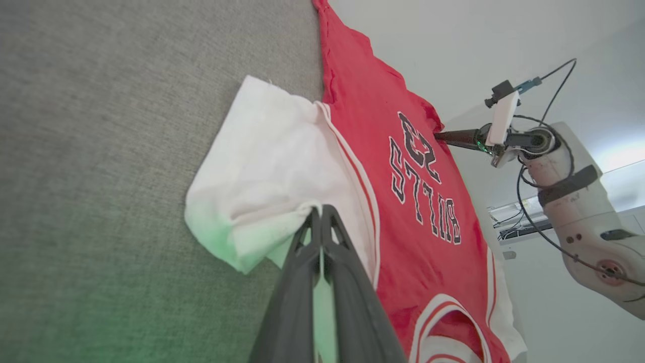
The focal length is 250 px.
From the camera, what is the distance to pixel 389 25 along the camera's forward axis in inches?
20.15

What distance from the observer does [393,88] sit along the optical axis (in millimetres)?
316

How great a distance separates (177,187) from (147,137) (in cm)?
2.4

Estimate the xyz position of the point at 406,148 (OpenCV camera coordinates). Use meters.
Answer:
(0.092, -0.028, 0.270)

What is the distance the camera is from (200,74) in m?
0.130

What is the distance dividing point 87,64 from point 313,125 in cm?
10.7

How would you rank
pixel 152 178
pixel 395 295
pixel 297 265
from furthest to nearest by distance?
1. pixel 395 295
2. pixel 152 178
3. pixel 297 265

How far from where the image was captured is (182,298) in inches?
3.81

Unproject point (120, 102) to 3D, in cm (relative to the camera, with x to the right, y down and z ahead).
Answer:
(-8.3, -3.0, 10.0)

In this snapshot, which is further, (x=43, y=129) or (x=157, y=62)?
(x=157, y=62)

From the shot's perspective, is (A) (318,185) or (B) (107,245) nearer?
(B) (107,245)

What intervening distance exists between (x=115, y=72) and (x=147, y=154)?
0.126ft

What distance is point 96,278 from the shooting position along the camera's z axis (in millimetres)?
81

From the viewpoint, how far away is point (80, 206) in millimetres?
83

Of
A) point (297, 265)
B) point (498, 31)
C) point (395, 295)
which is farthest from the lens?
point (498, 31)

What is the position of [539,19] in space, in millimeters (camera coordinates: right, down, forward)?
(444, -316, 483)

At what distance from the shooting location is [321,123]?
15.8 cm

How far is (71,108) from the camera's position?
0.292ft

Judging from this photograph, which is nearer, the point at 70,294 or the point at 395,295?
the point at 70,294

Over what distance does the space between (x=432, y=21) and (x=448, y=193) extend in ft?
1.280

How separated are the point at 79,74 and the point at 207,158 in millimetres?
57

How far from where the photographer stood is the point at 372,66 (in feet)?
0.944

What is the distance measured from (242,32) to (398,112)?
0.635 feet
